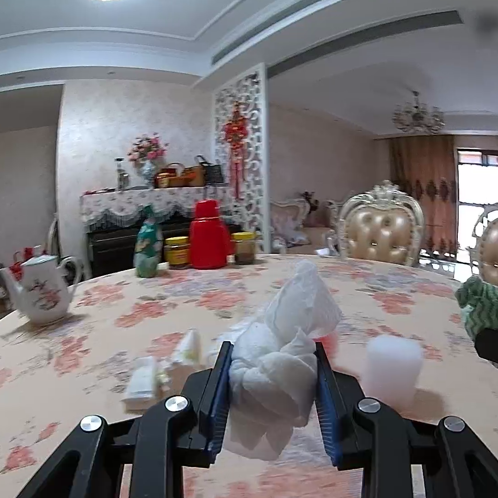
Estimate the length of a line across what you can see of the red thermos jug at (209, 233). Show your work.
Actual size ≈ 13.9 cm
Opposite edges: (189, 235), (228, 232)
Size in pixels = √((228 - 189)² + (235 - 232)²) = 39 px
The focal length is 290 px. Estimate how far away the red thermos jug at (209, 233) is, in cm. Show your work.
Depth = focal length × actual size / size in pixels = 290 × 13.9 / 39 = 103.4 cm
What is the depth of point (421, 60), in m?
2.100
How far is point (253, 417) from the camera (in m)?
0.097
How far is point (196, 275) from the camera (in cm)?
89.8
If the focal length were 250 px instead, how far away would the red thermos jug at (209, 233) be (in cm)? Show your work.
Depth = focal length × actual size / size in pixels = 250 × 13.9 / 39 = 89.1 cm
